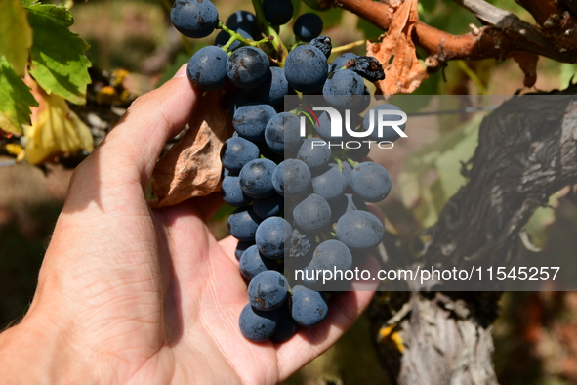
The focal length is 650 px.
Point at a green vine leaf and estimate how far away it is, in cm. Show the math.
Pixel: (59, 53)
Edge pixels: (42, 4), (74, 103)
Apparent size = √((74 - 42)² + (103 - 4)²) = 104 px
Physical size ≈ 4.1 cm
Depth = focal length × physical size / apparent size = 650 × 4.1 / 104 = 25.6 cm
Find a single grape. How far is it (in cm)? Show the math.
Pixel: (359, 230)
Edge pixels: (337, 226), (382, 235)
Apparent size = √((382 - 337)² + (235 - 226)²) = 46 px
Physical size ≈ 1.7 cm
Depth = focal length × physical size / apparent size = 650 × 1.7 / 46 = 24.0 cm
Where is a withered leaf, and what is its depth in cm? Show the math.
Pixel: (193, 156)
Edge pixels: (168, 205), (219, 91)
Apparent size = √((219 - 168)² + (205 - 91)²) = 125 px
Physical size ≈ 5.2 cm
Depth = focal length × physical size / apparent size = 650 × 5.2 / 125 = 27.0 cm
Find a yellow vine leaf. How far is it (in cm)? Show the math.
Pixel: (55, 131)
Edge pixels: (24, 156), (77, 116)
Apparent size = √((77 - 24)² + (156 - 116)²) = 66 px
Physical size ≈ 3.1 cm
Depth = focal length × physical size / apparent size = 650 × 3.1 / 66 = 30.5 cm
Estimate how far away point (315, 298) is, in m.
0.26
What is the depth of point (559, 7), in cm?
24.8
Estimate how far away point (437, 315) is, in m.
0.33
